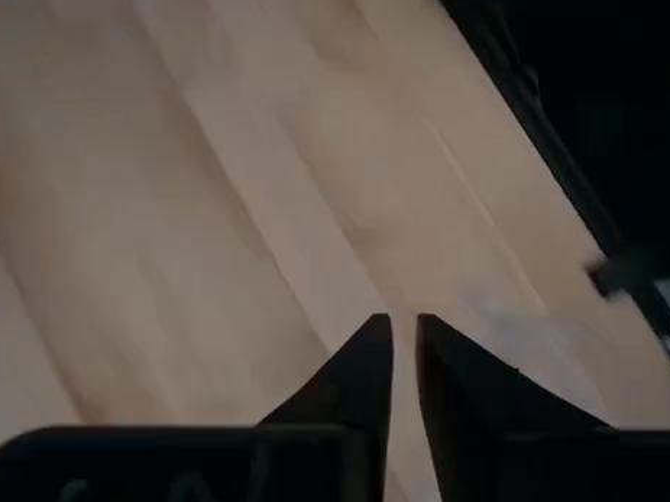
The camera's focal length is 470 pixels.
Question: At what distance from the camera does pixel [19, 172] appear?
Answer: ~29.7 centimetres

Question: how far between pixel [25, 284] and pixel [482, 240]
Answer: ~28.0 centimetres

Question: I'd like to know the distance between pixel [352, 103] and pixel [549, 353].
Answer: ~21.1 centimetres

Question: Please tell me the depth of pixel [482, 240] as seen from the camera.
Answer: ~30.5 centimetres

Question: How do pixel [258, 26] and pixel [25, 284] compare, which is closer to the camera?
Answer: Pixel [25, 284]

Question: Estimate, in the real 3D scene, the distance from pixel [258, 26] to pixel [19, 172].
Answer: ~17.8 centimetres

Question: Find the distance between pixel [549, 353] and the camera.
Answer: ~29.2 centimetres

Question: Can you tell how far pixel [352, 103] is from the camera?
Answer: ~32.0 centimetres

